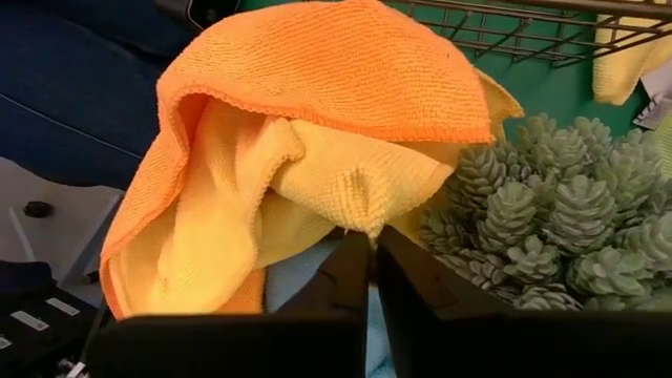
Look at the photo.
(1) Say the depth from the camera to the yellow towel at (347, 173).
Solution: roughly 10.4 cm
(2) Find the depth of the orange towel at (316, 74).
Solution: roughly 11.5 cm
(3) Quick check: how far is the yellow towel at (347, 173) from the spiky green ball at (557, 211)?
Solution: roughly 8.3 cm
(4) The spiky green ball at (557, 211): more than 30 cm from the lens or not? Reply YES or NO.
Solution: NO
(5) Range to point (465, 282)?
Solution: roughly 6.8 cm
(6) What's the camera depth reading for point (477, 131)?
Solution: roughly 10.7 cm
